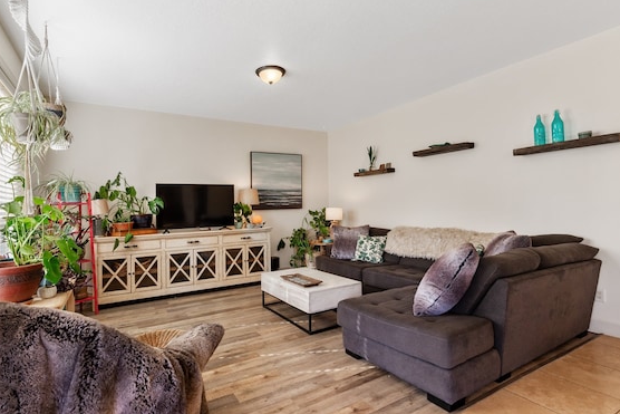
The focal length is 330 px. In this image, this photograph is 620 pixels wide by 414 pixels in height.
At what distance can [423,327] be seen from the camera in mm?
1903

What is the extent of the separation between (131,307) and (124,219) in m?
1.10

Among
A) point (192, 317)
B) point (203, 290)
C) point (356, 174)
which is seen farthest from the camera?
point (356, 174)

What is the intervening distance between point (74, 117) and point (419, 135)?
4.34 meters

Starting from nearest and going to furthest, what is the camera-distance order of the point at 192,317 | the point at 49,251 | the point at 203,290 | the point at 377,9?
the point at 49,251 → the point at 377,9 → the point at 192,317 → the point at 203,290

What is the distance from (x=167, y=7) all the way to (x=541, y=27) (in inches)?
110

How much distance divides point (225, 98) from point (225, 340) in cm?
278

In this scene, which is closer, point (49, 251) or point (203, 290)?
point (49, 251)

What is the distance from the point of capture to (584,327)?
8.95ft

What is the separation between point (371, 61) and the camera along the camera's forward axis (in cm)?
311

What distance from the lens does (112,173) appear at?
4.10 meters

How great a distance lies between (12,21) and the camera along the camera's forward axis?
2.28 metres

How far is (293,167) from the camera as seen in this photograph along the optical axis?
5523 millimetres

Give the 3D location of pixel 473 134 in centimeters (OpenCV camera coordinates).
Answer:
(180, -80, 368)

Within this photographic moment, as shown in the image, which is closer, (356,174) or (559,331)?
(559,331)

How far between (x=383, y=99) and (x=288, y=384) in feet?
11.6

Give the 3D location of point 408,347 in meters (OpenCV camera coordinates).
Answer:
(0.58, 0.83, 1.94)

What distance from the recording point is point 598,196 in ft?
9.21

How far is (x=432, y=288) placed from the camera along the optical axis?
2.04 metres

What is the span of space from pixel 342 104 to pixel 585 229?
2.91 m

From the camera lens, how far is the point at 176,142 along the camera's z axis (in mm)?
4507

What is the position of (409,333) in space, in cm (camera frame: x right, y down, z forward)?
(58, 74, 194)

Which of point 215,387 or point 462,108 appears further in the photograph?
point 462,108
